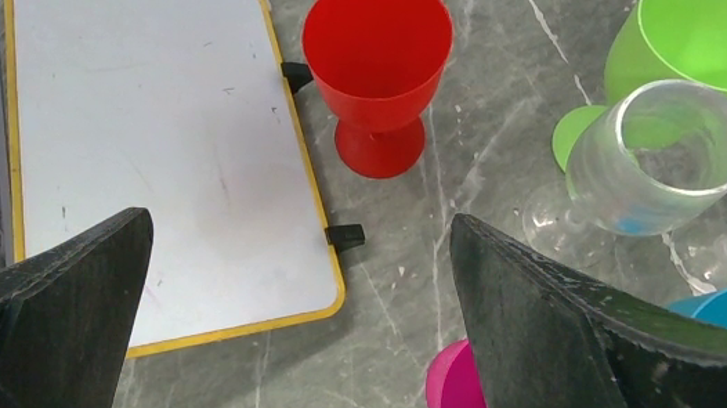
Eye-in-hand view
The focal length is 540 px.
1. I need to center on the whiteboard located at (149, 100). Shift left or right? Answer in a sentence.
To reach the whiteboard located at (149, 100), the hand has to go left.
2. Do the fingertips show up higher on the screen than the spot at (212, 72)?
Nope.
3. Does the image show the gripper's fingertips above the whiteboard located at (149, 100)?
Nope.
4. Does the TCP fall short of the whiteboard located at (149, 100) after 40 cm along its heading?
Nope.
